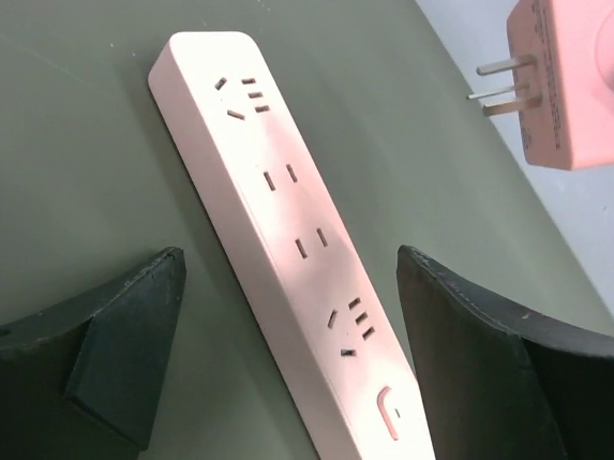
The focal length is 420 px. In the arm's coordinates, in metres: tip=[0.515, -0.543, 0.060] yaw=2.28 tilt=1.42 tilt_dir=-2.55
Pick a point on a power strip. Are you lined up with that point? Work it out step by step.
Power strip: at (348, 376)
Spot straight below the gripper: (287, 257)
Gap right in the image ≈ 0.030 m
Gap up in the image ≈ -0.037 m
Image right, in the arm's axes = (cos(yaw), sin(yaw)) = (cos(2.28), sin(2.28)) = (-0.651, 0.759)
Image up, in the arm's axes = (-sin(yaw), cos(yaw)) = (-0.759, -0.651)
Move = gap right · image right + gap up · image up = 0.030 · (-0.651, 0.759) + (-0.037) · (-0.759, -0.651) = (0.009, 0.047) m
New position = tip + move = (0.515, -0.543) + (0.009, 0.047) = (0.524, -0.496) m
Length of the move = √(0.009² + 0.047²) = 0.048 m
Lined up (within 0.02 m)? 0.048 ≥ 0.02, so no
